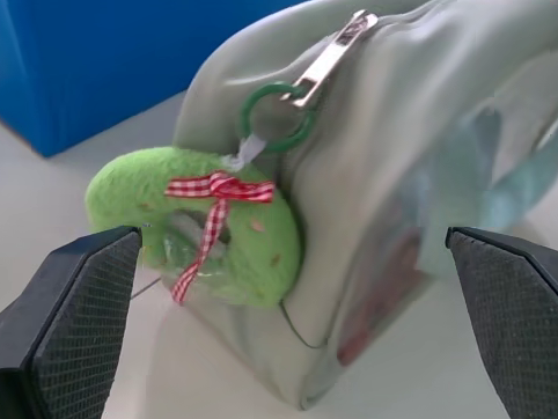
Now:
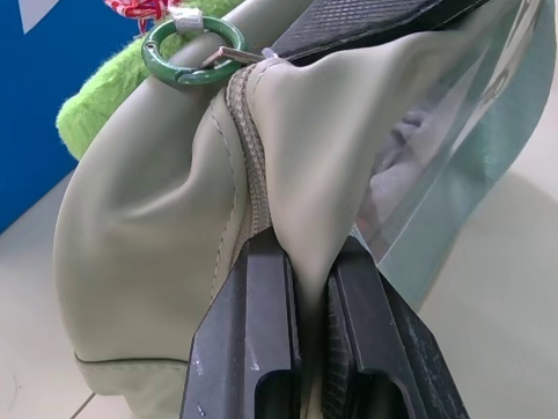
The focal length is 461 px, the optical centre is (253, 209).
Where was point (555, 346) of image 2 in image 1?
hidden
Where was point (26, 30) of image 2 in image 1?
out of view
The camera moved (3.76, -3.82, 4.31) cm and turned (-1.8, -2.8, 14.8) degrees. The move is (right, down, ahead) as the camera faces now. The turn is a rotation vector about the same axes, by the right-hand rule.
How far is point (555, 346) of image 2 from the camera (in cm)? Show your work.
In image 1: hidden, so can't triangulate
Depth ≈ 19.7 cm
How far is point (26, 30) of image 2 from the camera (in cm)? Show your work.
In image 1: out of view, so can't triangulate
Depth ≈ 24.4 cm
